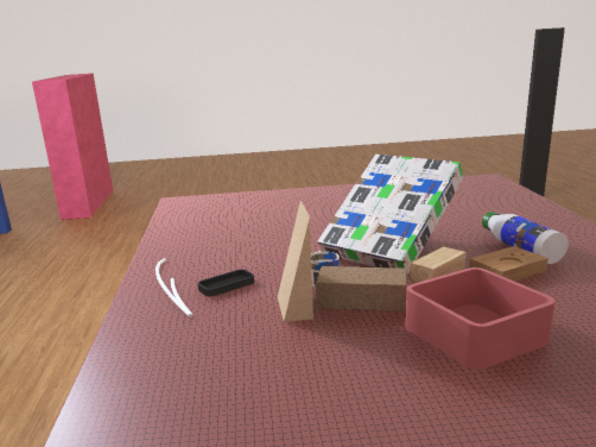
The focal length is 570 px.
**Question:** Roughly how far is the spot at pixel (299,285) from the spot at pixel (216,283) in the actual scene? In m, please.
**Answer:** 0.18

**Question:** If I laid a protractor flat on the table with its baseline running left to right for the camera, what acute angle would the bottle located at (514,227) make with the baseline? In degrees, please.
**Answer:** 71

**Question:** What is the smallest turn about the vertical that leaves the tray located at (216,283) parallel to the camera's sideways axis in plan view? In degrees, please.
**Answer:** 36

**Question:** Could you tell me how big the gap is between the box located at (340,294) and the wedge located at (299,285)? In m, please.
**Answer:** 0.01

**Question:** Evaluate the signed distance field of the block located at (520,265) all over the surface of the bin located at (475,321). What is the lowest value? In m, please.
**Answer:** 0.07

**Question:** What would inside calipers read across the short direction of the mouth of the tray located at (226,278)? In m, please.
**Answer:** 0.03

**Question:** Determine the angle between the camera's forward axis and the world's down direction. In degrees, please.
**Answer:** 72

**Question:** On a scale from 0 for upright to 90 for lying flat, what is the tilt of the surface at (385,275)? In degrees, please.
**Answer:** 90

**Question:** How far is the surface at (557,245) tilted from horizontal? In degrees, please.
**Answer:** 90

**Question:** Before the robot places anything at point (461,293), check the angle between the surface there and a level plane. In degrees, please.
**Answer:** 90

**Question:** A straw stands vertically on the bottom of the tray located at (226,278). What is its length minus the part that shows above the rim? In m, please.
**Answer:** 0.01

